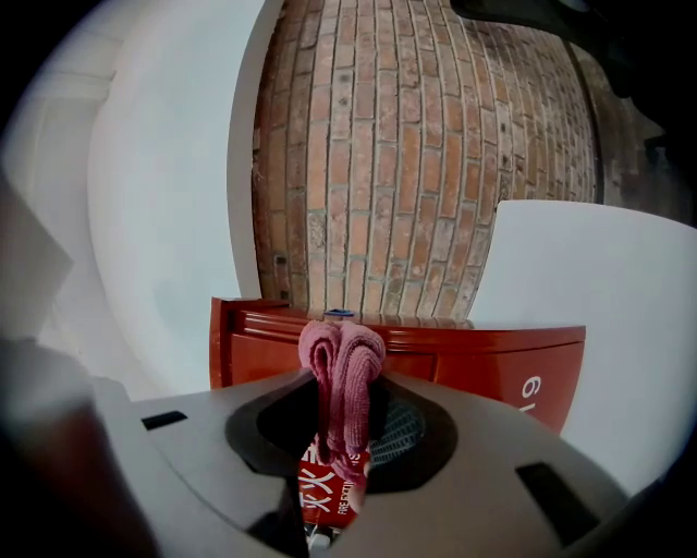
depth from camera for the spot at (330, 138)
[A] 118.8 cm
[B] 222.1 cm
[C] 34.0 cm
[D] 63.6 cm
C
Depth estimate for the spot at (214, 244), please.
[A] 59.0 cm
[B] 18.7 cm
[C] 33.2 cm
C
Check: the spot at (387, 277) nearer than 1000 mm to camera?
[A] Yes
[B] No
A
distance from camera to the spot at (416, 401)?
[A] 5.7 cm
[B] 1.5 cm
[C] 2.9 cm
A
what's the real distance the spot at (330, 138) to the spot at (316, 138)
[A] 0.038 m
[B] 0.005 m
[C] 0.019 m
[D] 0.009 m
A
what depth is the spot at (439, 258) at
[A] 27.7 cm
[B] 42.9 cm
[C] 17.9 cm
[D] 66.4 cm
B
